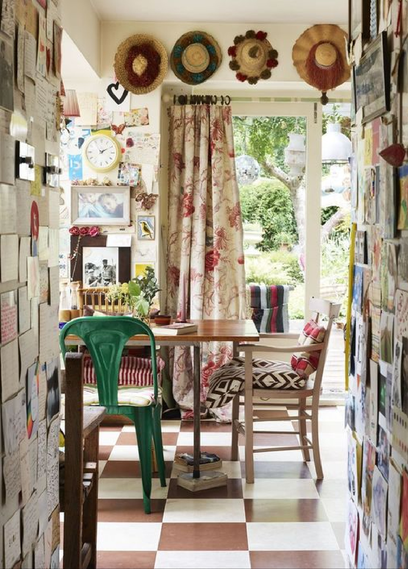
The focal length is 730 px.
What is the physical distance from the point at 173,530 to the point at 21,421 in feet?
5.23

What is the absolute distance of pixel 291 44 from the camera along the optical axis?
4.94m

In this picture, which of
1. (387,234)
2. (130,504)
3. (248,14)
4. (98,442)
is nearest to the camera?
(387,234)

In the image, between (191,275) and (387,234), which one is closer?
(387,234)

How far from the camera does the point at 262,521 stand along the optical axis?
318 centimetres

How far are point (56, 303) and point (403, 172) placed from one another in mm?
1033

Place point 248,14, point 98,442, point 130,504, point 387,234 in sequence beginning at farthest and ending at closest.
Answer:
point 248,14
point 130,504
point 98,442
point 387,234

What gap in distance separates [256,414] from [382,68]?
2.49 m

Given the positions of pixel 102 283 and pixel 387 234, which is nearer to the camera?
pixel 387 234

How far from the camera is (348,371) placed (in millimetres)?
2465

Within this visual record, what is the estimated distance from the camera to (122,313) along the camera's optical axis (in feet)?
14.8

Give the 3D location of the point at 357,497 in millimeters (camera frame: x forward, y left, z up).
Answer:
(2289, -479, -666)

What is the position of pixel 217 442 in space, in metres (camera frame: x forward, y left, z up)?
(4.45, -0.08, -0.96)

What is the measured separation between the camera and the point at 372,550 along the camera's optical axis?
6.71ft

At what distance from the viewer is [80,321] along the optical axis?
10.7 ft

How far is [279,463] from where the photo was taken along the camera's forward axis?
4.01 meters

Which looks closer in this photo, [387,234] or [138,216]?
[387,234]

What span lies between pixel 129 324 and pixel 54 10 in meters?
1.56

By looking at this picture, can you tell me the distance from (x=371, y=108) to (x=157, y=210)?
3.05 metres

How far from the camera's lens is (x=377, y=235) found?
2.02 meters

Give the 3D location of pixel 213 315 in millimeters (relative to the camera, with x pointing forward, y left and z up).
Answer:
(5105, -68, -213)

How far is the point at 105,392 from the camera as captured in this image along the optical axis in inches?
134

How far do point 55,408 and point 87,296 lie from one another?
2869 mm
